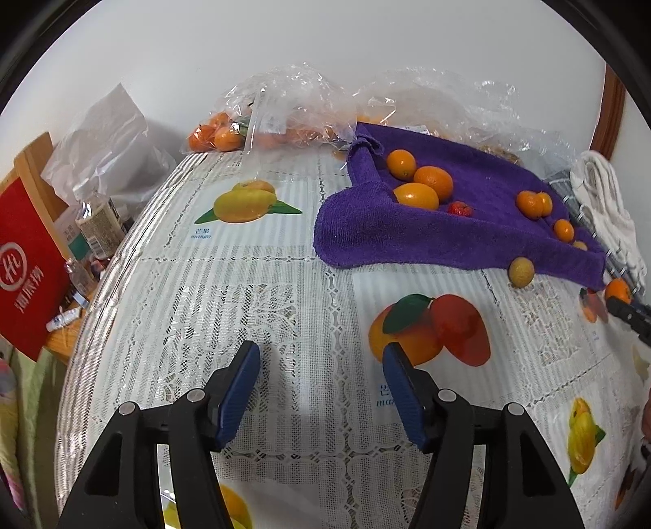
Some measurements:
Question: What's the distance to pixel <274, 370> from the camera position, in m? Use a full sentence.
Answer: The distance between the lens and pixel <274, 370> is 0.117 m.

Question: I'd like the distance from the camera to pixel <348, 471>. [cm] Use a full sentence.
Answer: Along the camera's viewing axis, pixel <348, 471> is 8.8 cm out.

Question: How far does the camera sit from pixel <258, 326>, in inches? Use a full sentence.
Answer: Pixel <258, 326> sits 5.2 in from the camera.

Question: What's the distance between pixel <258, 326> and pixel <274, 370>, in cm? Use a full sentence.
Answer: The actual distance between pixel <258, 326> and pixel <274, 370> is close to 2.7 cm.

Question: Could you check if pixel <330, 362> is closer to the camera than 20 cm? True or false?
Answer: true

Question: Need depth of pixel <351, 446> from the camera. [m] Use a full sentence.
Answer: The distance from the camera to pixel <351, 446> is 0.095 m.

